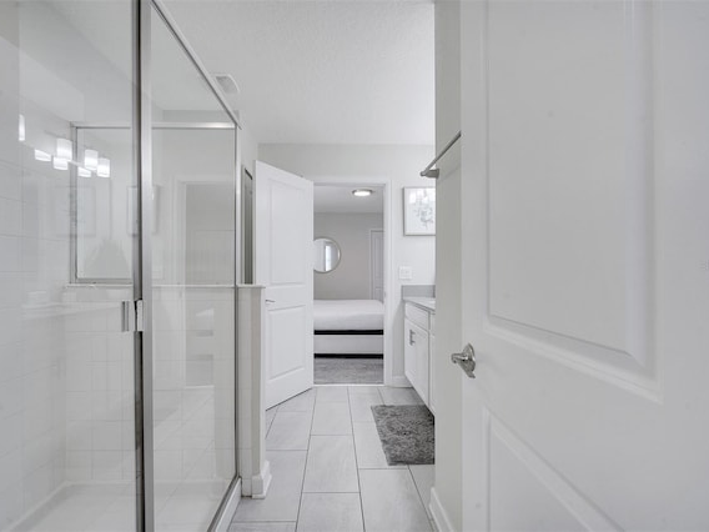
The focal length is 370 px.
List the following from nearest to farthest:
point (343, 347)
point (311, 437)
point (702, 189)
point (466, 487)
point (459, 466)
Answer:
point (702, 189)
point (466, 487)
point (459, 466)
point (311, 437)
point (343, 347)

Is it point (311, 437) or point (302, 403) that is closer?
point (311, 437)

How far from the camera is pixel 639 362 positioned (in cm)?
41

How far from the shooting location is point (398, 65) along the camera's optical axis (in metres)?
2.29

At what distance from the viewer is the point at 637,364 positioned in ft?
1.35

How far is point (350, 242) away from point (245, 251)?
15.6 feet

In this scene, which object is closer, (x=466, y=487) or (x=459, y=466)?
(x=466, y=487)

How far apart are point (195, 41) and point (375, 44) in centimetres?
102

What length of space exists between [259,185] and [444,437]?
228cm

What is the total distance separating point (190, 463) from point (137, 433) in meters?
0.44

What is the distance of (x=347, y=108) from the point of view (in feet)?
9.40

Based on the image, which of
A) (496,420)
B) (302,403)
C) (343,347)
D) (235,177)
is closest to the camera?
(496,420)

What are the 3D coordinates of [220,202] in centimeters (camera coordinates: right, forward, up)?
(-64, 176, 30)

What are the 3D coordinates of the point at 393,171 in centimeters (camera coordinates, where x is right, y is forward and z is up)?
(39, 367, 93)

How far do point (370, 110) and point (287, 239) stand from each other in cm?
126

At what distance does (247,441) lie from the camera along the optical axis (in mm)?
1855

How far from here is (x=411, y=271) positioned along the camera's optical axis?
3.66 metres

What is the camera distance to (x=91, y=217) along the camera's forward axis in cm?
97

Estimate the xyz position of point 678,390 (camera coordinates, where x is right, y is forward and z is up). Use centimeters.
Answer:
(31, 36, -12)

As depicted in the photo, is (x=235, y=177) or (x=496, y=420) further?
(x=235, y=177)

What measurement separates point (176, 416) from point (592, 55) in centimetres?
146

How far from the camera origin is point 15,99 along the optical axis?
0.82 meters

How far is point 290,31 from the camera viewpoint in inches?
78.0
